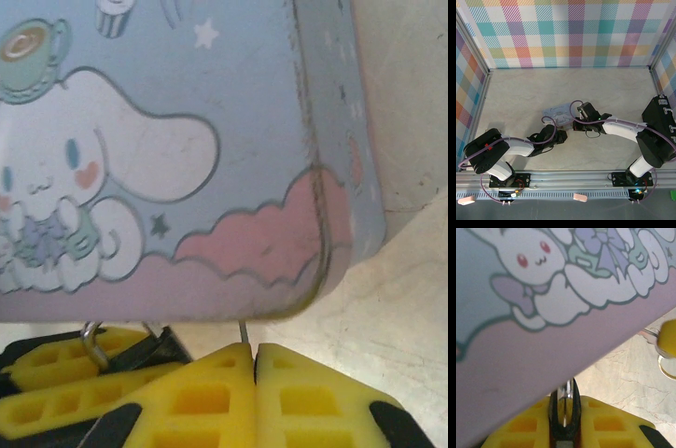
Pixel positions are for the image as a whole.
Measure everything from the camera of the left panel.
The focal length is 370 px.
* **the padlock at (155, 347) depth (cm):** 14.7
* **distance between the padlock at (155, 347) and the point at (233, 373) (cm):** 8.0
* **the point at (362, 303) vs the point at (299, 271) farther:** point at (362, 303)
* **range to the point at (233, 373) (cm):** 7.4
* **range to the point at (299, 260) (cm):** 6.4
* **the point at (293, 388) depth estimate (cm):** 7.0
* **estimated depth of the point at (198, 399) (cm):** 7.3
